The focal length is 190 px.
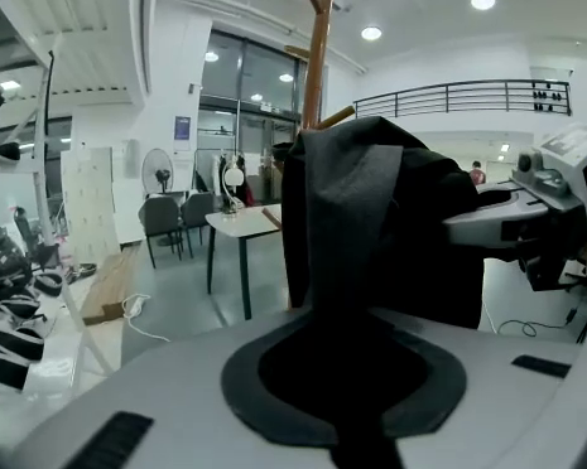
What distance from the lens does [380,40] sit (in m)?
3.30

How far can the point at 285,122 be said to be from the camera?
4.83 meters

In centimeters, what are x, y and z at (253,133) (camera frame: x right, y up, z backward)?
(-110.2, 252.1, -445.4)

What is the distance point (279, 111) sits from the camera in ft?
14.91

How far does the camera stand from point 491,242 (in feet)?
0.30

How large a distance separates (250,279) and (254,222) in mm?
931

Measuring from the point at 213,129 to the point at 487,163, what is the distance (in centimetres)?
791.0

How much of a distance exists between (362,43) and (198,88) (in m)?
4.65

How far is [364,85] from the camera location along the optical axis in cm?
494.7

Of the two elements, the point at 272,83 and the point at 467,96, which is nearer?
the point at 467,96

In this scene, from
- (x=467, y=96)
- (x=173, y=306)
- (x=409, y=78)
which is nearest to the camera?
(x=173, y=306)

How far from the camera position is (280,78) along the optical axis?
434.7 cm

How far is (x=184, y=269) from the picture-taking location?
7.417 feet

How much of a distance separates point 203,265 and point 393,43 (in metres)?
6.84

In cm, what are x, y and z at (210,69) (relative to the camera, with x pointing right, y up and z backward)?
(-212.2, 364.9, -339.8)

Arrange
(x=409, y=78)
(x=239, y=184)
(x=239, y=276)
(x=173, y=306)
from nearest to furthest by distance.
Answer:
(x=239, y=184), (x=173, y=306), (x=239, y=276), (x=409, y=78)

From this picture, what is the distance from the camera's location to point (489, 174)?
3.85m

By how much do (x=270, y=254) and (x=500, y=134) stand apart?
5.67 metres

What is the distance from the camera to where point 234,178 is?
4.460 feet

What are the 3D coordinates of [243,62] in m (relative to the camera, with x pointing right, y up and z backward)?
(-1.490, 4.208, -3.697)

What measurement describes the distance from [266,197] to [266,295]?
3.78m

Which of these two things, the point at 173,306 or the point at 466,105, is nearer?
the point at 173,306
